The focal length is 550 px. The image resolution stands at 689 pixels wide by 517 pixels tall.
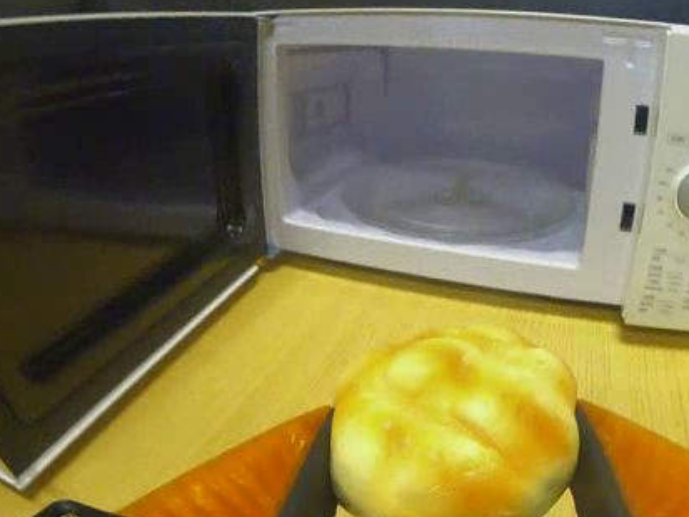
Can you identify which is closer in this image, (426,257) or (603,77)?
(603,77)

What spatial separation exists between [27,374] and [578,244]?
409 millimetres

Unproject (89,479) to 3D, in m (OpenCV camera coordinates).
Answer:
(-0.155, 0.149, 0.271)

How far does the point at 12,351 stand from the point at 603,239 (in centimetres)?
38.9

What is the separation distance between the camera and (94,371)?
31.9cm

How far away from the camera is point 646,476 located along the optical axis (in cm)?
9.4

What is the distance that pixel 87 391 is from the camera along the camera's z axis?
1.008 feet

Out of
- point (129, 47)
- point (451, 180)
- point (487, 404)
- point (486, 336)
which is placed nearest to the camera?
point (487, 404)

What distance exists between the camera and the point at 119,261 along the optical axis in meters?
0.335

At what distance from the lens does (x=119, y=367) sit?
0.338 m

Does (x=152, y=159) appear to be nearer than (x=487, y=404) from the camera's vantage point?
No

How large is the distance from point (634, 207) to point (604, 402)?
15.7 centimetres

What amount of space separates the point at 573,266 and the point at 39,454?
0.392 metres

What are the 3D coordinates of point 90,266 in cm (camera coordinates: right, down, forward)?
(-15.6, 0.9, 31.0)

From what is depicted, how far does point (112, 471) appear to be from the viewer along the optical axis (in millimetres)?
278

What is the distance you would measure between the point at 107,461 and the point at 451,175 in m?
0.473

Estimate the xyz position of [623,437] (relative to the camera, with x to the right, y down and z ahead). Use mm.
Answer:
(64, 52, 114)

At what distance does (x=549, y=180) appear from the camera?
55.8 cm

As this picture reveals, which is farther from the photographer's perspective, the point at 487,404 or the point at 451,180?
the point at 451,180

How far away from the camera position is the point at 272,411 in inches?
12.73

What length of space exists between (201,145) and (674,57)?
1.089 ft

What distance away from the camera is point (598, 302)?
40.0cm

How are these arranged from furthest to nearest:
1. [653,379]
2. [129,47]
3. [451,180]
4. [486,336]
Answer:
[451,180] → [653,379] → [129,47] → [486,336]
